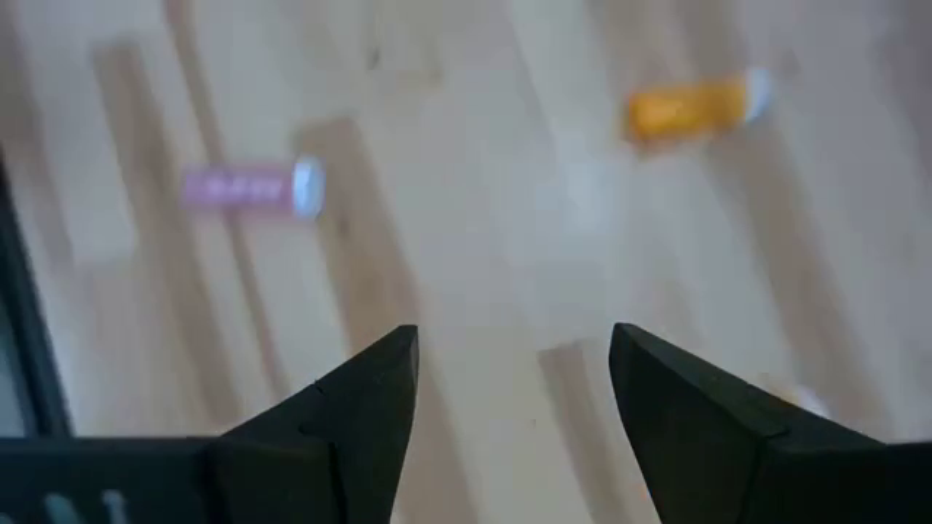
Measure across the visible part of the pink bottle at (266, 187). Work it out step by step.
Physical size: about 7.0 cm
Endpoints: (182, 187), (325, 187)
Size in pixels = 325 - 182 = 143 px
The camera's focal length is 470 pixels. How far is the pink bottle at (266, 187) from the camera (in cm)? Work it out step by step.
Depth = focal length * physical size / size in pixels = 470 * 7.0 / 143 = 23.0 cm
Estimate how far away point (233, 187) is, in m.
0.23
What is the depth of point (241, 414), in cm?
23.4
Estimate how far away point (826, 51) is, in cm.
26.6
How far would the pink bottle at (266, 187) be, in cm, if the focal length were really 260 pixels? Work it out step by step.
Depth = focal length * physical size / size in pixels = 260 * 7.0 / 143 = 12.7 cm
